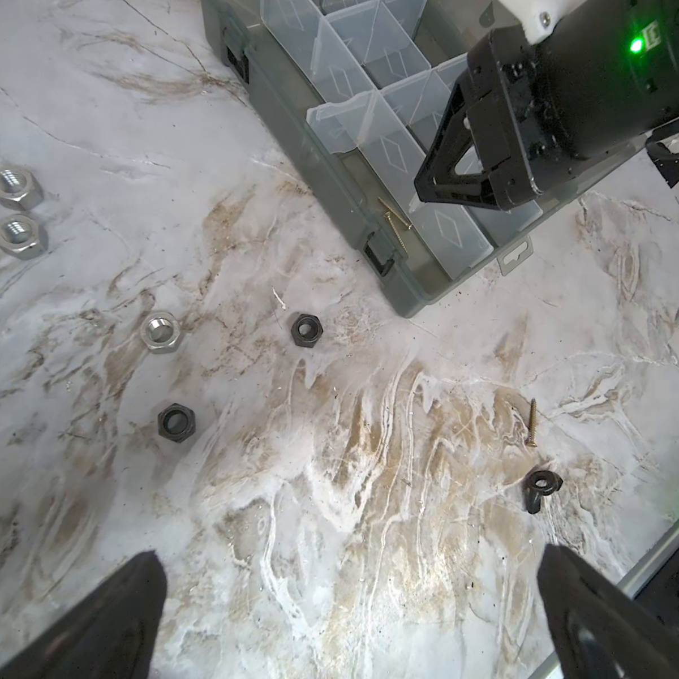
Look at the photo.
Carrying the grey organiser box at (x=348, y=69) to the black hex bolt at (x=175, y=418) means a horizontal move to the left in the frame.
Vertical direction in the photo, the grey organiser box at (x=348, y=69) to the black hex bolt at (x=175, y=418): down.
